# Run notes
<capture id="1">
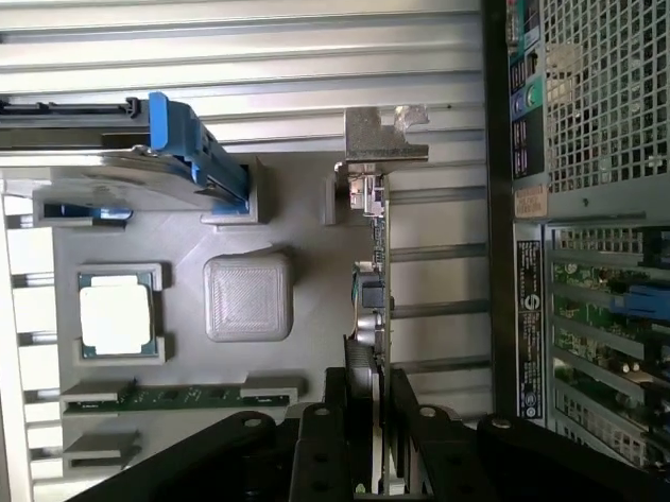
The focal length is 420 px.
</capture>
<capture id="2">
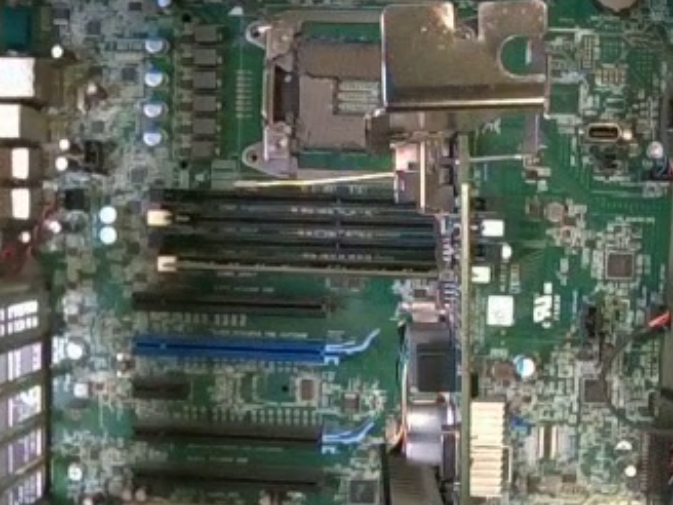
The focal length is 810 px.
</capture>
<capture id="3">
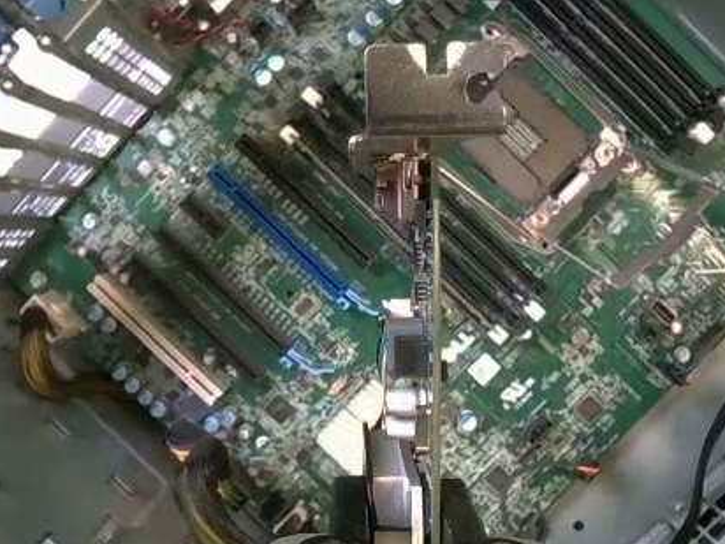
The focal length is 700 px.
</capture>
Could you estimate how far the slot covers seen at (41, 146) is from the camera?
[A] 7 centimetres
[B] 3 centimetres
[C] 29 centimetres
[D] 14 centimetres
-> C
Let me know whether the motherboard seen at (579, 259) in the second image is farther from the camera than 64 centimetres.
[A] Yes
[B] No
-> B
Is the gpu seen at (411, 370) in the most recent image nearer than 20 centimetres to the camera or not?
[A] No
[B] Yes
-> B
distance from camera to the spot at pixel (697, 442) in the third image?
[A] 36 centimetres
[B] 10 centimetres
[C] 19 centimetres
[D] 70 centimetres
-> A
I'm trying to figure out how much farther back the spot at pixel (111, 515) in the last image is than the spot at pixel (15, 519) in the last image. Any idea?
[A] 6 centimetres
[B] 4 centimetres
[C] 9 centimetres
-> B
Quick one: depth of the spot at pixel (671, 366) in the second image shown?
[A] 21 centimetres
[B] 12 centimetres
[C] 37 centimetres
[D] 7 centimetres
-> C
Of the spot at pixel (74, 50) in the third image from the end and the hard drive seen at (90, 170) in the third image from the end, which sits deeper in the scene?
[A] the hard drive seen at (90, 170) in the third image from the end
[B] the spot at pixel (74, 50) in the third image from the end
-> B
